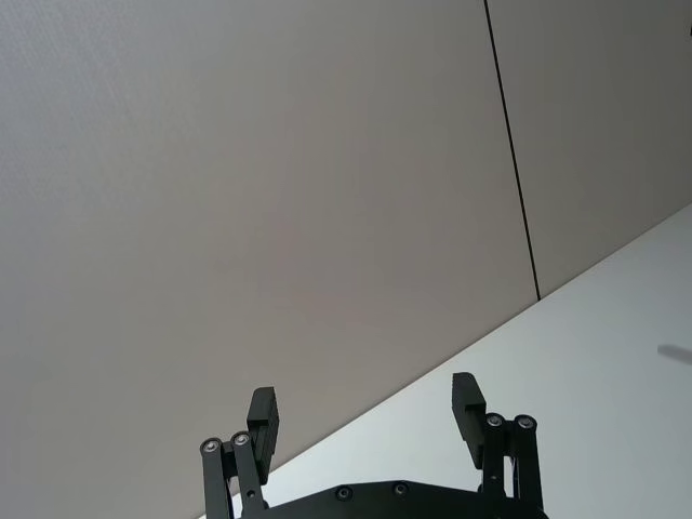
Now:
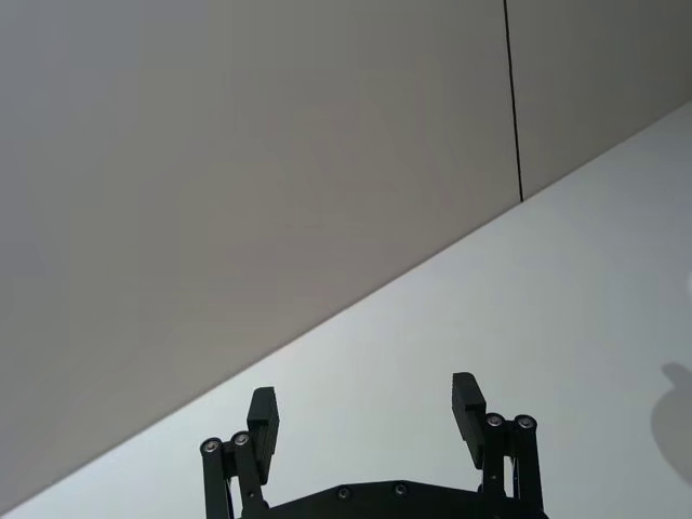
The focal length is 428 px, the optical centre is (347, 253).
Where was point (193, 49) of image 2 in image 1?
[216, 171]
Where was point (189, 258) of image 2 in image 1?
[203, 366]
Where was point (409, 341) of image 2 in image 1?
[426, 454]
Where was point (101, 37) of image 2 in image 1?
[135, 165]
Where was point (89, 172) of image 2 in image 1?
[113, 285]
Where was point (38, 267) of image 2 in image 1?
[55, 378]
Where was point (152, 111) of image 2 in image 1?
[176, 228]
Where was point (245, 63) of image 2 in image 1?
[264, 181]
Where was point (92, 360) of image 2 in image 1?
[97, 475]
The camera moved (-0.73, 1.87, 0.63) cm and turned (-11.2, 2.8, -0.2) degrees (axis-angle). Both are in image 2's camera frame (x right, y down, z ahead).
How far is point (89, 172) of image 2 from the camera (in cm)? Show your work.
Same point in image 1: (113, 285)
Lens distortion: small
Without the rotation = (113, 285) rotated by (11.2, -2.8, 0.2) degrees = (84, 200)
Disparity in y = 200 − 172 = 28 px
Pixels from centre = 200 − 253 = -53 px
Depth = (focal length × move down − pixels from centre × move ahead) ÷ disparity = (428 × 1.87 − (-53) × 0.63) ÷ 28 = (800.36 − (-33.39)) ÷ 28 = 833.75 ÷ 28 = 29.8 cm
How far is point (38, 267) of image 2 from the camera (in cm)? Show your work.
Same point in image 1: (55, 378)
Lens distortion: small
Without the rotation = (55, 378) rotated by (11.2, -2.8, 0.2) degrees = (35, 293)
Disparity in y = 293 − 267 = 26 px
Pixels from centre = 293 − 253 = 40 px
Depth = (focal length × move down − pixels from centre × move ahead) ÷ disparity = (428 × 1.87 − 40 × 0.63) ÷ 26 = (800.36 − 25.2) ÷ 26 = 775.16 ÷ 26 = 29.8 cm
